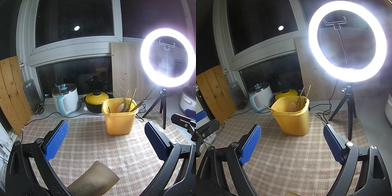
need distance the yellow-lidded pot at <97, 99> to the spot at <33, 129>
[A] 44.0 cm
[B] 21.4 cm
[A] 44.0 cm
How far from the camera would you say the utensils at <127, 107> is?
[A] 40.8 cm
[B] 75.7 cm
[A] 40.8 cm
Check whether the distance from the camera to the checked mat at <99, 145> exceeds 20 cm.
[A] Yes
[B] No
[A] Yes
